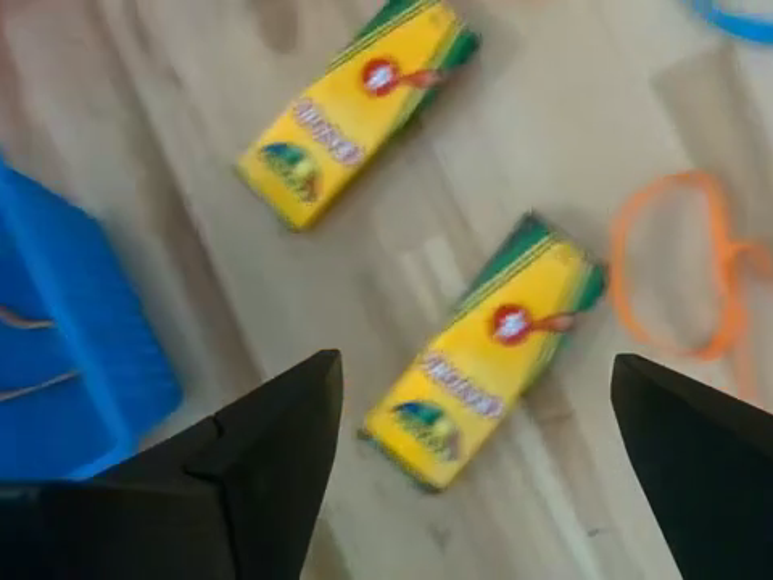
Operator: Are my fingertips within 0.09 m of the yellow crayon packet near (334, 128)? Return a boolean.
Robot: False
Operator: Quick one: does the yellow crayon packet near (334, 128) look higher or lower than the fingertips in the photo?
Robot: Higher
